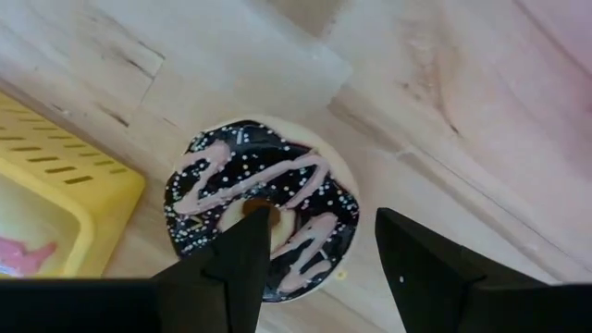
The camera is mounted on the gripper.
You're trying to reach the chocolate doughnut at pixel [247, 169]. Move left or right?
left
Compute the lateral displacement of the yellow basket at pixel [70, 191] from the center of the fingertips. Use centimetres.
8.1 left
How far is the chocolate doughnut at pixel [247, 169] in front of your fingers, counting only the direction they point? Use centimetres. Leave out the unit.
0.7
